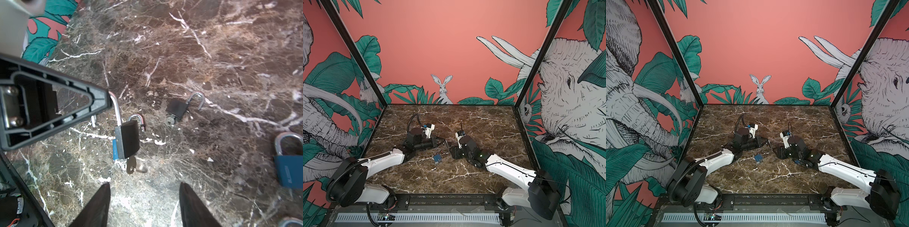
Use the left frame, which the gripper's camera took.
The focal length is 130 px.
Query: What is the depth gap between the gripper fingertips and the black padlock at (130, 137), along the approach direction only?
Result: About 3.3 centimetres.
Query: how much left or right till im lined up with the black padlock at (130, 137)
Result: 1.0 centimetres to the left, more or less.
